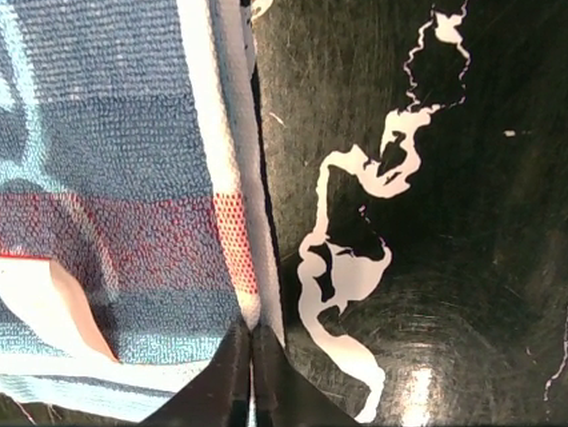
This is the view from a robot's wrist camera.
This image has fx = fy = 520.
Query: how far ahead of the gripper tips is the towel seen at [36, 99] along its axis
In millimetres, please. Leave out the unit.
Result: 36
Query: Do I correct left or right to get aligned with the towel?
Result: left
